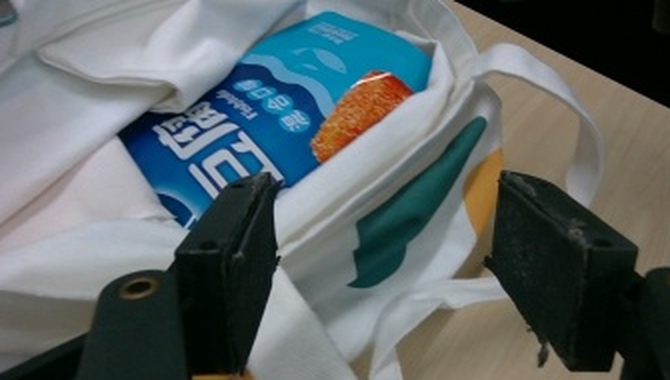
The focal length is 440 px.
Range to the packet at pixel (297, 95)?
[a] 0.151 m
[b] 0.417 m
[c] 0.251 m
c
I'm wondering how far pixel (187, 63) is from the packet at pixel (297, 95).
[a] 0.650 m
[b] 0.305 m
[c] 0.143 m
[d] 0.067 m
d
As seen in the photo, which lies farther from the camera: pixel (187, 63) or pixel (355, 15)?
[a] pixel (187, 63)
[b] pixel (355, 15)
b
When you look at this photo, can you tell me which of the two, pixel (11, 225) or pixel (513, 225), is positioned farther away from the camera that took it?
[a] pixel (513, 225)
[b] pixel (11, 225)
b
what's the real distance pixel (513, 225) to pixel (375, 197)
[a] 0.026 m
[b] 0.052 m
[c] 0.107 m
c
